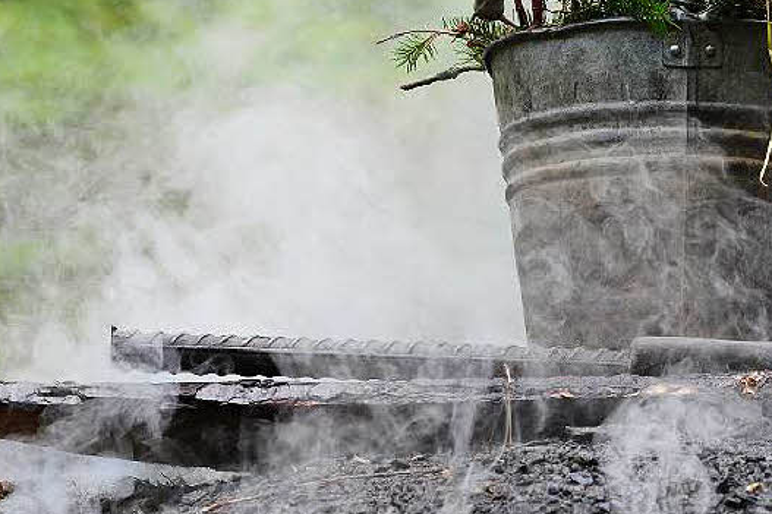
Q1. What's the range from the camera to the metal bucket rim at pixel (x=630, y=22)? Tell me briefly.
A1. Maybe 1.78 meters.

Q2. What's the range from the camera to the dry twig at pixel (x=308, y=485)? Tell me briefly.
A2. Maybe 1.43 meters.

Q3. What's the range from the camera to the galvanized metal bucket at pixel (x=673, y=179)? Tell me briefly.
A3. Maybe 1.78 meters.

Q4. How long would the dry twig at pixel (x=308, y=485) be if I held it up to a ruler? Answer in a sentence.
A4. I'd say 0.15 meters.

